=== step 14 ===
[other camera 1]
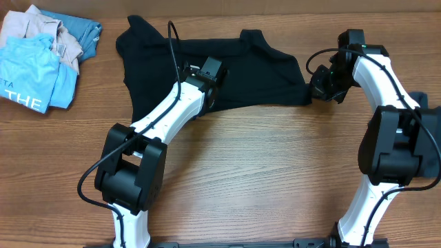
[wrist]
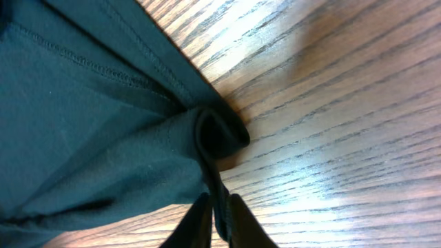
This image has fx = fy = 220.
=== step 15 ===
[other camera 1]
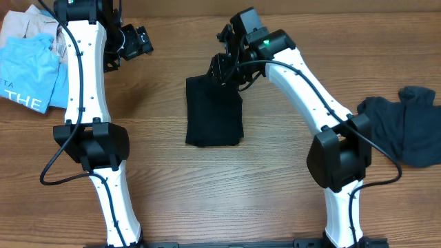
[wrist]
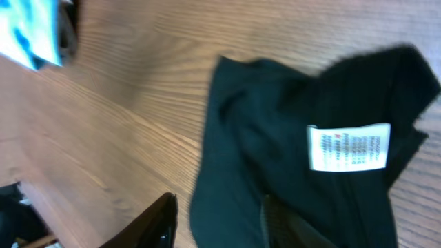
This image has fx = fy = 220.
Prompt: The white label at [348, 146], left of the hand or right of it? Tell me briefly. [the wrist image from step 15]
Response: Looks like right.

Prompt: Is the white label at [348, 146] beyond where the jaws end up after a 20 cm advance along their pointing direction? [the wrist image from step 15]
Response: nope

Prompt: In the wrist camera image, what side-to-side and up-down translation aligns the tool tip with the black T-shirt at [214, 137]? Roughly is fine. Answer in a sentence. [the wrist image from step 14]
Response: Jog 0 cm to the left and 1 cm up.

